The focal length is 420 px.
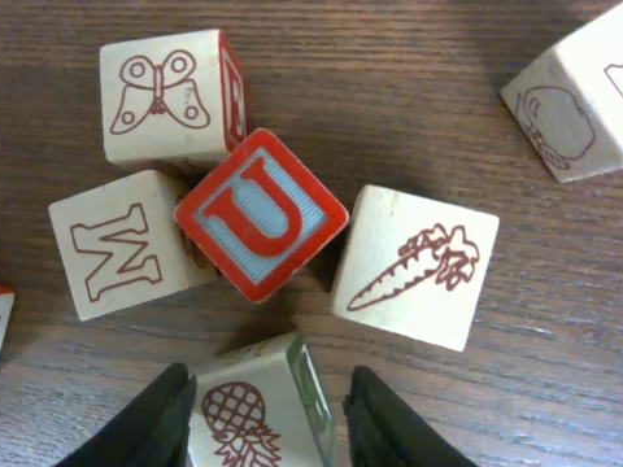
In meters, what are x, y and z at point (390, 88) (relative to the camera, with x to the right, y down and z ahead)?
(0.023, -0.043, 0.127)

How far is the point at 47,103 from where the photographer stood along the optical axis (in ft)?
0.43

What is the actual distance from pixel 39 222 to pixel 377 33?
0.12 metres

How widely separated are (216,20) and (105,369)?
116 mm

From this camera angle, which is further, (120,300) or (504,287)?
(504,287)

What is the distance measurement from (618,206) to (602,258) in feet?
0.05

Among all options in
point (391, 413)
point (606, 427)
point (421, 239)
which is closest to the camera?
point (391, 413)

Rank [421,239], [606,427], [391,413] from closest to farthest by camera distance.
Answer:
[391,413], [421,239], [606,427]

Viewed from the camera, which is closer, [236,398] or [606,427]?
[236,398]

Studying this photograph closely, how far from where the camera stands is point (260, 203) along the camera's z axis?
9.6cm

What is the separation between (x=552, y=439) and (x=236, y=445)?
0.09m

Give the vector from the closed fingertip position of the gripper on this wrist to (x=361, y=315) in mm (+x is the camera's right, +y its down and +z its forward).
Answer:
(21, -16, 2)

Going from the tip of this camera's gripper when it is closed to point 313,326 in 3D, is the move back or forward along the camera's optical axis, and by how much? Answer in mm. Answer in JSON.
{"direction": "forward", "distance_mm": 32}

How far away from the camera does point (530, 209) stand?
0.12m

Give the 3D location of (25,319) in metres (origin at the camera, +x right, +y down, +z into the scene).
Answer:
(-0.094, 0.029, 0.129)

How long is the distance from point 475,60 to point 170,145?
0.296 feet

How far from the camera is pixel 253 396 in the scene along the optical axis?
0.262 ft

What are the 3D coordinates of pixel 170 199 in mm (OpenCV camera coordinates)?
(-35, -8, 101)

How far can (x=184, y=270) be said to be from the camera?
0.10 metres

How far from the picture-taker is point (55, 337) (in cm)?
12.9

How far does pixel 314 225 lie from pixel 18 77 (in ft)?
0.38

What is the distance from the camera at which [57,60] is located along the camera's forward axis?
0.429ft

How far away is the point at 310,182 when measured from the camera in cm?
9.6

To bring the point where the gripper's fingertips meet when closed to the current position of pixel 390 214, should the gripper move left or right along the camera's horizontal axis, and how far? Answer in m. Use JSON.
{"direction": "right", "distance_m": 0.027}

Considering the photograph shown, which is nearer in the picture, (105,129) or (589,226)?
(105,129)

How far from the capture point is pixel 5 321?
0.13 metres

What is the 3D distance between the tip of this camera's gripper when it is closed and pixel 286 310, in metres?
0.03
